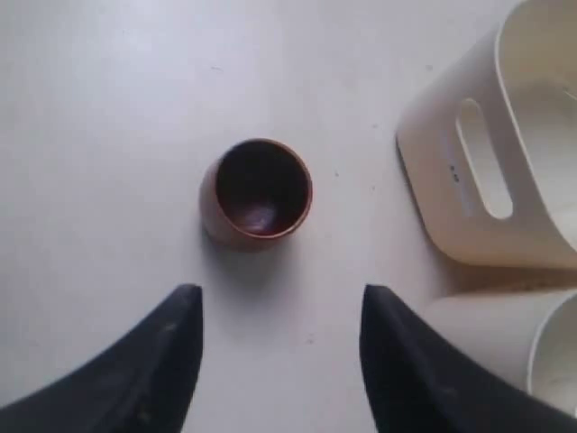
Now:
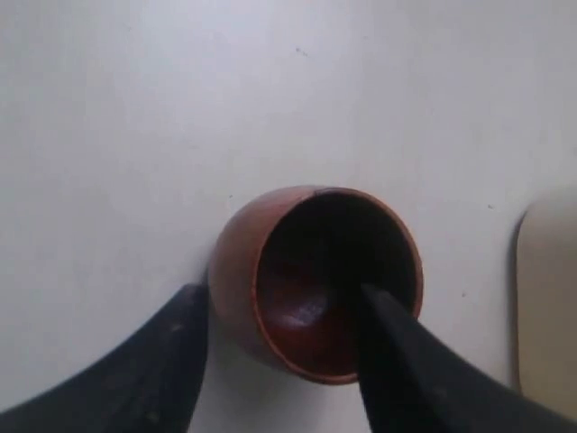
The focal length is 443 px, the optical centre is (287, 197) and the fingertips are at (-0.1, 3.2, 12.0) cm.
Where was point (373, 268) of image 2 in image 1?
[289, 181]
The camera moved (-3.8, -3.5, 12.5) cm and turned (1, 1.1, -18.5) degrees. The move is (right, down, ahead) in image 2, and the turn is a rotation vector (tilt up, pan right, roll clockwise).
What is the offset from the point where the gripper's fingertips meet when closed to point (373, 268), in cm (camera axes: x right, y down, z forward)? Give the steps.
In image 1: (289, 181)
Lens distortion: small
Corrected for the turn = (289, 181) rotated by (-1, -1.1, 18.5) degrees = (284, 189)
Parallax in x = 284 − 373 = -89 px
Pixels from centre = 284 − 287 = -3 px
Depth = (focal length × move right − pixels from centre × move ahead) / parallax = (443 × (-3.8) − (-3) × 12.5) / (-89) = (-1683.4 − (-37.5)) / (-89) = -1645.9 / (-89) = 18.5 cm
Right of the camera = (x − centre x) × depth / focal length = (373 − 287) × 18.5 / 443 = 3.6 cm
Down from the camera = (y − centre y) × depth / focal length = (268 − 197) × 18.5 / 443 = 3.0 cm
Offset = (right, down, depth) − fingertips = (3.6, 3.0, 18.5) − (-0.1, 3.2, 12.0) = (3.7, -0.2, 6.5) cm
Between the fingers? no
